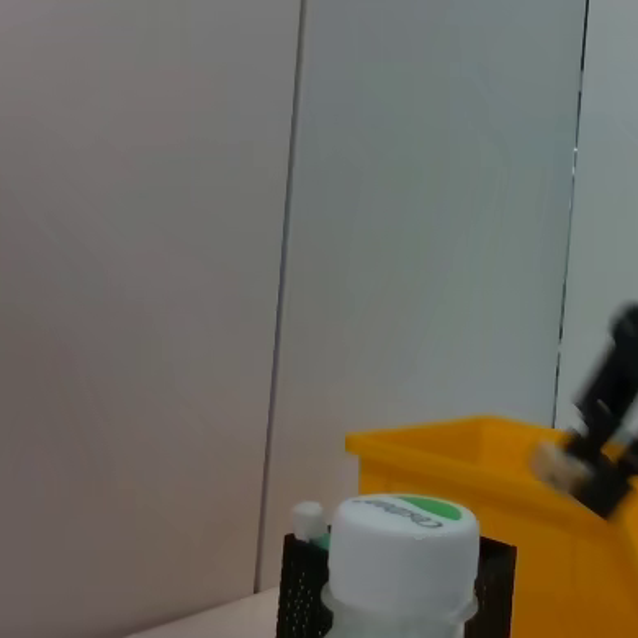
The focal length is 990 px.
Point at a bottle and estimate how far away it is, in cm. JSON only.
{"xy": [404, 552], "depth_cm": 19.8}
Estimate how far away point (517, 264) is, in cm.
91.9
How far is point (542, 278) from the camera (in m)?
0.96
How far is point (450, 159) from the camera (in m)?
0.81
